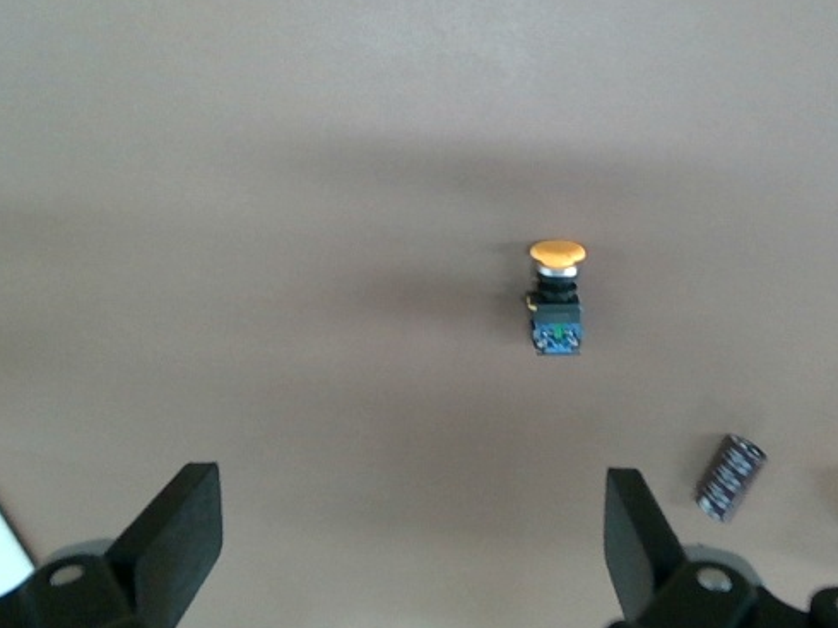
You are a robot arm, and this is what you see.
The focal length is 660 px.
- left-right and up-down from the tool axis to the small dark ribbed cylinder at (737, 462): right 225 mm, then down 147 mm
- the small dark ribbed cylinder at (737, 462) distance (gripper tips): 422 mm
